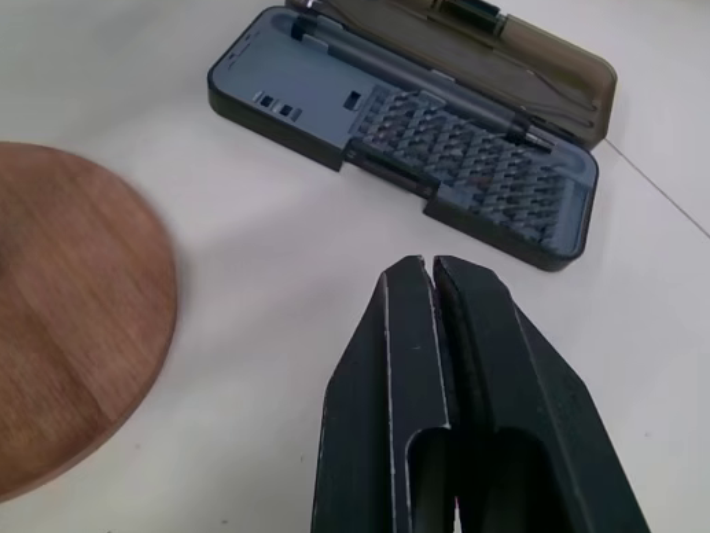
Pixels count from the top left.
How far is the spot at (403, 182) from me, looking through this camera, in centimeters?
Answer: Maybe 26.9cm.
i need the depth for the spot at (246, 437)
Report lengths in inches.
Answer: Around 8.0in.
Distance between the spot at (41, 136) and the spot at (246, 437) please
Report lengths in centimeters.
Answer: That's roughly 16.5cm.
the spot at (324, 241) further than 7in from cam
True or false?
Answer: True
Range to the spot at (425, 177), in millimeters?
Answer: Looks like 264mm.
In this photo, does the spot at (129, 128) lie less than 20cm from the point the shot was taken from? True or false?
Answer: False
